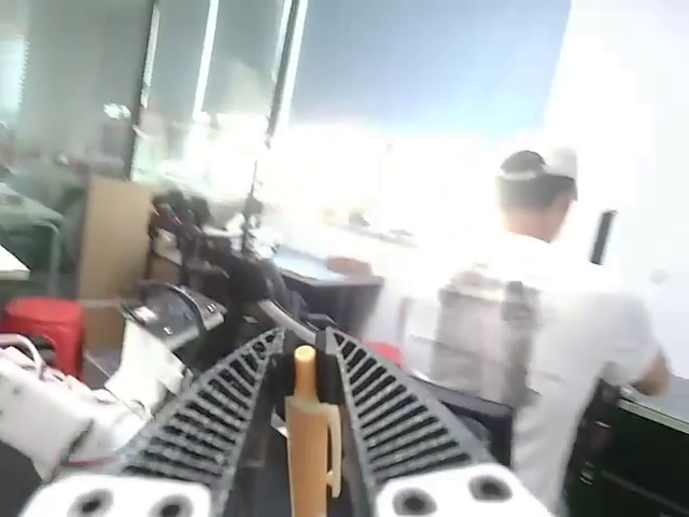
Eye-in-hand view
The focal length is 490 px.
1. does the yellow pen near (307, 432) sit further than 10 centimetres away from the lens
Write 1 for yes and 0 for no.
1
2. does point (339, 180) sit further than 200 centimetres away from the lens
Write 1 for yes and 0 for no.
1
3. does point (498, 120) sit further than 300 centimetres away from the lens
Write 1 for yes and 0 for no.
0
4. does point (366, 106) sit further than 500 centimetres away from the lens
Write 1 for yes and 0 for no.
0
